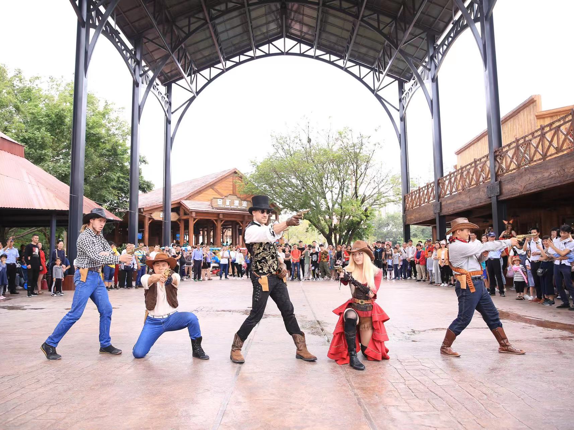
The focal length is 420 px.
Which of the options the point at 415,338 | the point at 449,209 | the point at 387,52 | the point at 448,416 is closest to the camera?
the point at 448,416

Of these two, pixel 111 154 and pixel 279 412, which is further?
pixel 111 154

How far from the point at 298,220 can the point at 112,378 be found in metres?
2.34

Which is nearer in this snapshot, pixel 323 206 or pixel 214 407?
pixel 214 407

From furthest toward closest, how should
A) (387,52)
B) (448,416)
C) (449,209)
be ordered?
1. (387,52)
2. (449,209)
3. (448,416)

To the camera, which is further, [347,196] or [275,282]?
[347,196]

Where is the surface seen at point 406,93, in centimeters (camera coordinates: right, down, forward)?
(657, -667, 2337)

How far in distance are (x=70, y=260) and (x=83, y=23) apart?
7664mm

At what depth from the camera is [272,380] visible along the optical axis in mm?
3915

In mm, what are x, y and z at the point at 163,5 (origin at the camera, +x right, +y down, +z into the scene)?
(-5146, -8757, 17655)

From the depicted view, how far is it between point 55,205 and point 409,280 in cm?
1489

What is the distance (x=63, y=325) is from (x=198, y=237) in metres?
29.8

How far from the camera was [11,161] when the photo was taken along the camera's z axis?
17565mm

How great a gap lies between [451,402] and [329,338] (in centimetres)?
273

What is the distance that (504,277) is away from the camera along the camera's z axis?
12.2 m

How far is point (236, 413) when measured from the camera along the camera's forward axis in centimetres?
310

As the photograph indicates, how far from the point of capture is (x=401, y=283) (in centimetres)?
1678

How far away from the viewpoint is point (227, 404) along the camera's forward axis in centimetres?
327

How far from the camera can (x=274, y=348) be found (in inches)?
207

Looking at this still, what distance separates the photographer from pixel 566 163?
9691 mm

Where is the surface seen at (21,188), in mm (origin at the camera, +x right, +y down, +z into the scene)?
(-10130, -1017, 16105)

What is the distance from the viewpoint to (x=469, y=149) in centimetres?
2183

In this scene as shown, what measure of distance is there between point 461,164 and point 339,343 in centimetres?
2104
